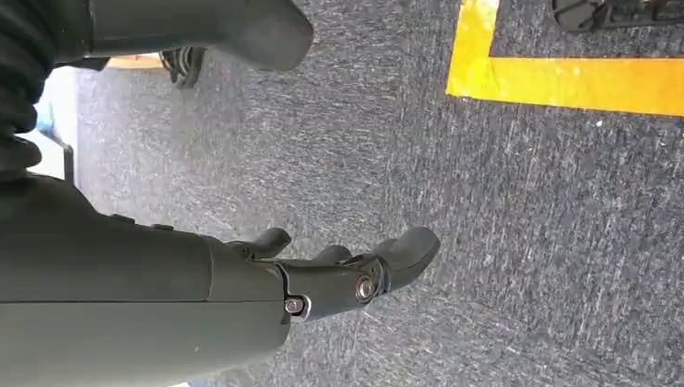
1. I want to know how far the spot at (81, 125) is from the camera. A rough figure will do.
About 202 centimetres.
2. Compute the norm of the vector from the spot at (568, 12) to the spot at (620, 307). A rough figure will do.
About 37 centimetres.
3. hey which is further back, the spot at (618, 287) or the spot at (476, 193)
The spot at (476, 193).
